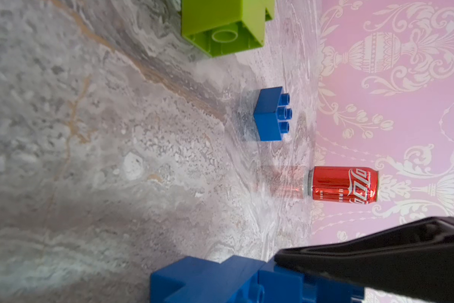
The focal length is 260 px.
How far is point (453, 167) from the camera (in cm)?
52.4
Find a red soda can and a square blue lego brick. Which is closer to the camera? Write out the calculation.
Red soda can: at (344, 184), depth ~ 47.5 cm
Square blue lego brick: at (273, 113), depth ~ 21.1 cm
Compare the depths: 21.1 < 47.5
Closer to the camera: square blue lego brick
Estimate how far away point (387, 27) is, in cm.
55.7
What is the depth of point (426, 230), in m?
0.12
